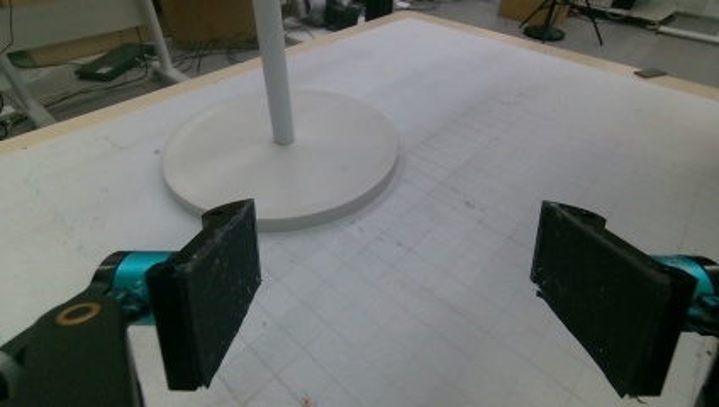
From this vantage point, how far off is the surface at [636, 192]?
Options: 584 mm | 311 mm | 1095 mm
311 mm
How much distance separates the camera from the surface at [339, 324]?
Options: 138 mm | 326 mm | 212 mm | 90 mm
212 mm
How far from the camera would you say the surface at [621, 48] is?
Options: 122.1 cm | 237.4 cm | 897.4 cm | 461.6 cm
237.4 cm
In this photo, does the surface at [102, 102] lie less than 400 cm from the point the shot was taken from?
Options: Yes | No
Yes
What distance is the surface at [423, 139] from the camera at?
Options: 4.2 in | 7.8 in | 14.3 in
14.3 in
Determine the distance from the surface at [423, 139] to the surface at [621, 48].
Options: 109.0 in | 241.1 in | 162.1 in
109.0 in
